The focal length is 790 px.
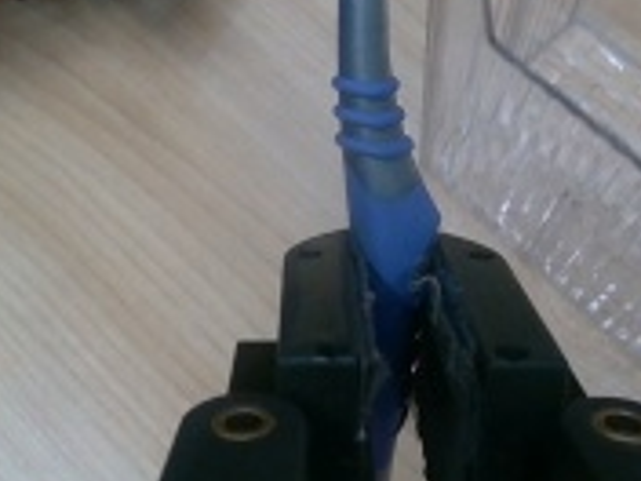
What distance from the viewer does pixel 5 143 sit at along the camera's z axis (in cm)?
26.3

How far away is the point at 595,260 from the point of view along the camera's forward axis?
205 millimetres

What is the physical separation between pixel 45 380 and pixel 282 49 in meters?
0.13

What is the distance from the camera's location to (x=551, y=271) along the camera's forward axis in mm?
232

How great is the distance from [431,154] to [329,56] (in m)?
0.06

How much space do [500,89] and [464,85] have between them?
1.5 cm

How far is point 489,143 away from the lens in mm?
204

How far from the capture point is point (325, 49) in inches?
10.77

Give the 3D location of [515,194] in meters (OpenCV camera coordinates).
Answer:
(0.052, -0.012, 0.214)

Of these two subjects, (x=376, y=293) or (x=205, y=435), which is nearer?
(x=205, y=435)

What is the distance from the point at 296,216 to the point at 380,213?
0.15 meters

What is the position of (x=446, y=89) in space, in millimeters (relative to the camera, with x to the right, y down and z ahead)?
(32, -38, 202)

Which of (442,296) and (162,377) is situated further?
(162,377)

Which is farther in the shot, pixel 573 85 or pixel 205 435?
pixel 573 85

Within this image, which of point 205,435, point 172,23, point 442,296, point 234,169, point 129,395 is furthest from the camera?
point 172,23

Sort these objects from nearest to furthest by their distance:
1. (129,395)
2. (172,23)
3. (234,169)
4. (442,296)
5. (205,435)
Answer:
(205,435) → (442,296) → (129,395) → (234,169) → (172,23)

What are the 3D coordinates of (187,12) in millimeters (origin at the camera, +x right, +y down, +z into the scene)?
(-47, -80, 280)

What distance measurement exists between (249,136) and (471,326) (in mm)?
188

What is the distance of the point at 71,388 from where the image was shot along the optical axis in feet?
0.76

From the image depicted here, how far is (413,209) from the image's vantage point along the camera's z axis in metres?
0.10

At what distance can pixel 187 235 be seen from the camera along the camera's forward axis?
25.0cm

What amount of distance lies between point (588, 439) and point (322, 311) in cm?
3.0

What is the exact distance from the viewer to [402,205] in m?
0.10
